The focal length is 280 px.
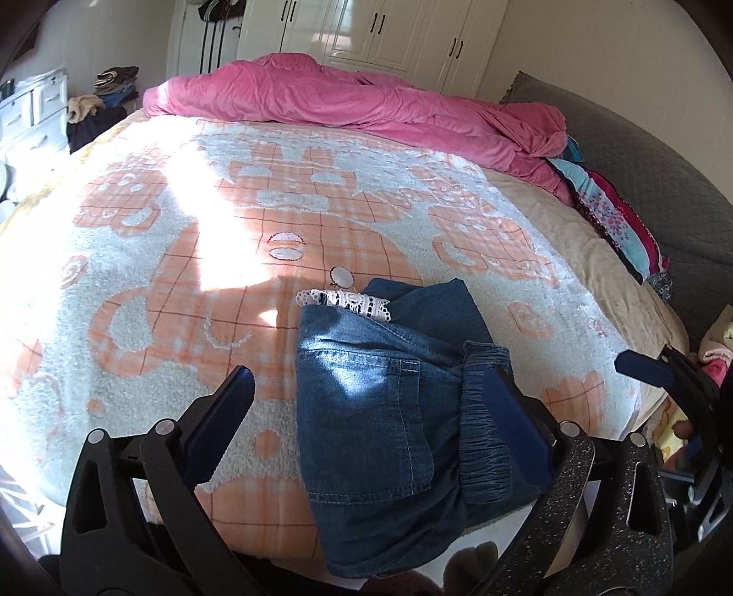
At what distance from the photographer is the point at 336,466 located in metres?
0.14

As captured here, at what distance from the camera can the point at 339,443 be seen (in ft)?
0.49

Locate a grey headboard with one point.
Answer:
(642, 151)

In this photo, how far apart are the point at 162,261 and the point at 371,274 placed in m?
0.24

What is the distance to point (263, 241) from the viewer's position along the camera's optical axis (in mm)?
306

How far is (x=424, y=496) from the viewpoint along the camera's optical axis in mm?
129

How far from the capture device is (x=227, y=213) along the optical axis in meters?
0.33

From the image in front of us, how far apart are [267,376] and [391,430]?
10.4 centimetres

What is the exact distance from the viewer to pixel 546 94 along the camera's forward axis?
1.31 m

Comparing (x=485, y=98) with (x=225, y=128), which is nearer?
(x=225, y=128)

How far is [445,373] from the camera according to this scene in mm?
182

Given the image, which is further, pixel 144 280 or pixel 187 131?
pixel 187 131

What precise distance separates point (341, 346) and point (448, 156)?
2.258 ft

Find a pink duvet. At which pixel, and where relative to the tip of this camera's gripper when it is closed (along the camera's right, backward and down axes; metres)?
(366, 101), offset (0.001, -0.569, -0.598)

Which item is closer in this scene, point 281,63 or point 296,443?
point 296,443

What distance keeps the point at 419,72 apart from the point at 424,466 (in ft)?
9.89

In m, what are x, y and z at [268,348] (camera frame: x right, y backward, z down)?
(-0.080, -0.217, 0.047)

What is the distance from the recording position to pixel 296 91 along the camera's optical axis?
0.65 metres

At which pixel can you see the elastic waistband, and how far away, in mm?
(485, 426), 150 mm

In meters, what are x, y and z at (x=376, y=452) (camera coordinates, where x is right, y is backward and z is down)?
(0.006, -0.145, 0.094)
